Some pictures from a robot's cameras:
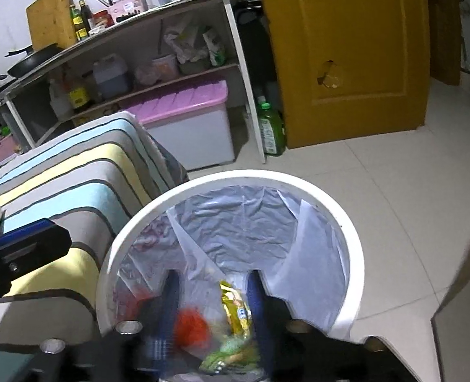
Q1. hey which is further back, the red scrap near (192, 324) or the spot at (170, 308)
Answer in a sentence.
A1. Of the red scrap near (192, 324) and the spot at (170, 308), the one farther from the camera is the red scrap near (192, 324).

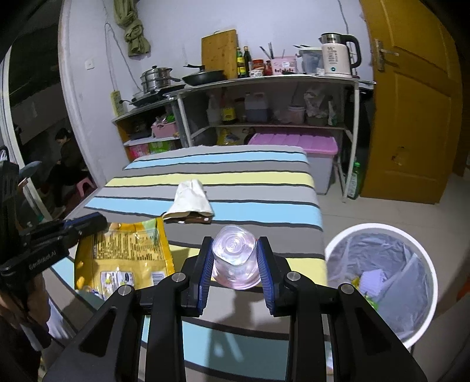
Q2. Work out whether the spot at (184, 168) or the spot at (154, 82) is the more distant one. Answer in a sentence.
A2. Looking at the spot at (184, 168) and the spot at (154, 82), the one further back is the spot at (154, 82).

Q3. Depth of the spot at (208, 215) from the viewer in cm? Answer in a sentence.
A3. Judging by eye, the spot at (208, 215) is 29.0 centimetres from the camera.

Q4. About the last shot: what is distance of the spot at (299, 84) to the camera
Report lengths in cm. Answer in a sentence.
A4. The depth of the spot at (299, 84) is 104.9 centimetres.

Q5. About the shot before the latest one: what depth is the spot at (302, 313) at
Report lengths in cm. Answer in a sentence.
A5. Judging by eye, the spot at (302, 313) is 28.1 centimetres from the camera.

